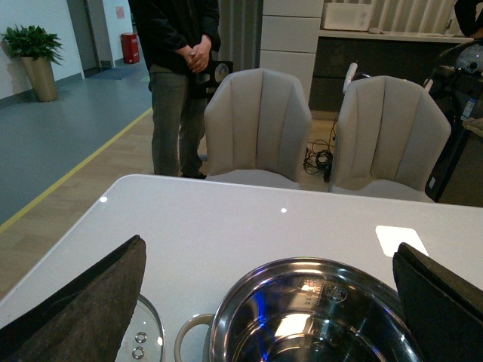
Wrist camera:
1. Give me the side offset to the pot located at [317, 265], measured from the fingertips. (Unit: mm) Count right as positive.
+90
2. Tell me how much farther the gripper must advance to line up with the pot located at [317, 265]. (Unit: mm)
206
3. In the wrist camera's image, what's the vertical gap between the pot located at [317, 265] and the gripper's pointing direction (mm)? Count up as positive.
-213
